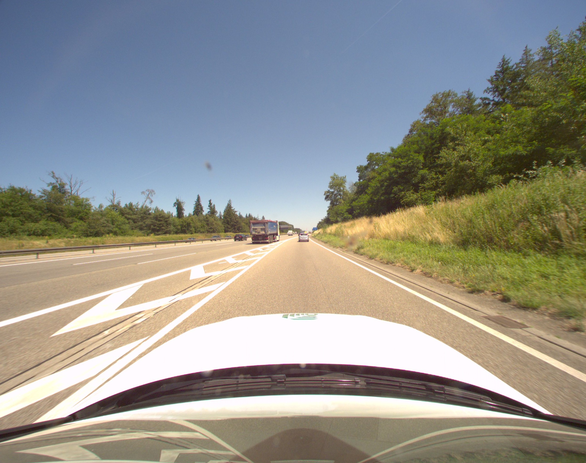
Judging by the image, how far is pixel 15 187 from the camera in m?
50.2

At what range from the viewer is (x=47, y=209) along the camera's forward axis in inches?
2526

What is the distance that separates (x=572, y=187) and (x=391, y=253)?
6.24 metres

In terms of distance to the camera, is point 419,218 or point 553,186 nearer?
point 553,186

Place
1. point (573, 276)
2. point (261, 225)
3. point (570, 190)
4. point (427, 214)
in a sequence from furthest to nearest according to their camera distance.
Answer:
1. point (261, 225)
2. point (427, 214)
3. point (570, 190)
4. point (573, 276)

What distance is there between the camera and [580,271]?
14.6 feet

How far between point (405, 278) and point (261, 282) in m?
4.39

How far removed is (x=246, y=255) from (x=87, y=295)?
921 centimetres

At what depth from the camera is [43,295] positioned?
5.63m

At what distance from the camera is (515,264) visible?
5414 millimetres

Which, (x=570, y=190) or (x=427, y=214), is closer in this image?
(x=570, y=190)

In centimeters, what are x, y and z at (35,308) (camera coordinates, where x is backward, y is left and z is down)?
(-463, 553, 162)

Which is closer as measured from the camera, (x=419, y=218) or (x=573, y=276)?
(x=573, y=276)

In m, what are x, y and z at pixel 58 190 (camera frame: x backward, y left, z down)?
(-78.50, 85.42, -13.96)

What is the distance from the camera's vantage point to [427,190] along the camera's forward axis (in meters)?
21.8

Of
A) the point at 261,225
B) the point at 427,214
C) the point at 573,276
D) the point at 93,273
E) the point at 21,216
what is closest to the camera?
the point at 573,276

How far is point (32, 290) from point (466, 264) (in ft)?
40.9

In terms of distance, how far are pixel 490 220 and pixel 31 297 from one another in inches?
533

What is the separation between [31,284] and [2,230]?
64802mm

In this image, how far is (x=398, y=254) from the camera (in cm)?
1022

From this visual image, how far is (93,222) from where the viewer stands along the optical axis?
196ft

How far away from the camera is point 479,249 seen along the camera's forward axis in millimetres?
6851

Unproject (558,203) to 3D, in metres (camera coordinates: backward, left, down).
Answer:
(-5.69, -6.77, -0.69)
